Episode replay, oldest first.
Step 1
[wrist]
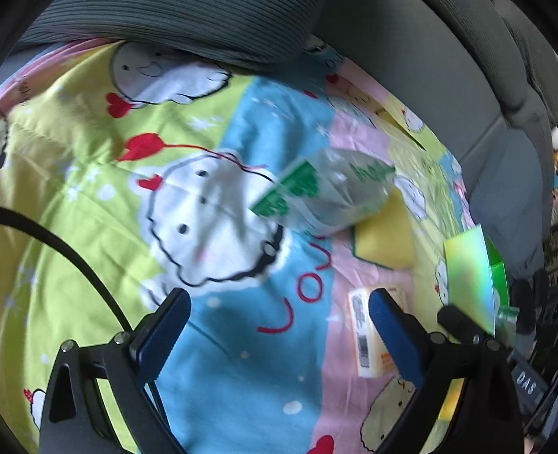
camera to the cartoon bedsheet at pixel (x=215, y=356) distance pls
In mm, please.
111 mm

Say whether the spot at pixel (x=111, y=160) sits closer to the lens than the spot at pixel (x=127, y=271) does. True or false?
False

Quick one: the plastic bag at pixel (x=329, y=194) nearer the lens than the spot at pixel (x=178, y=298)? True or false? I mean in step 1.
False

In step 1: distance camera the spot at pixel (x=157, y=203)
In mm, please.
125 mm

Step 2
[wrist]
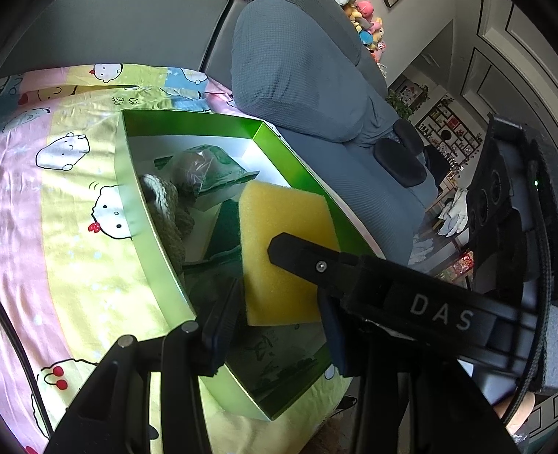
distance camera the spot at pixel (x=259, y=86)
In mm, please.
425 mm

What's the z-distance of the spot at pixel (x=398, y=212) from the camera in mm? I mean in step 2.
759 mm

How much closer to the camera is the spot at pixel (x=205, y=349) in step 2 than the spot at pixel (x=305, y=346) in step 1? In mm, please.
72 mm

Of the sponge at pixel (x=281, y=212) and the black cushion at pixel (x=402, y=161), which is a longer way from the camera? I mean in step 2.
The black cushion

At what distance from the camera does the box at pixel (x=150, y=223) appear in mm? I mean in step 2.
111 mm

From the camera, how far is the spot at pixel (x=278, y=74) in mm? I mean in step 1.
279 mm

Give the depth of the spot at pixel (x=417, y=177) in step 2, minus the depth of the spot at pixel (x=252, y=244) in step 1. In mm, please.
1006 mm

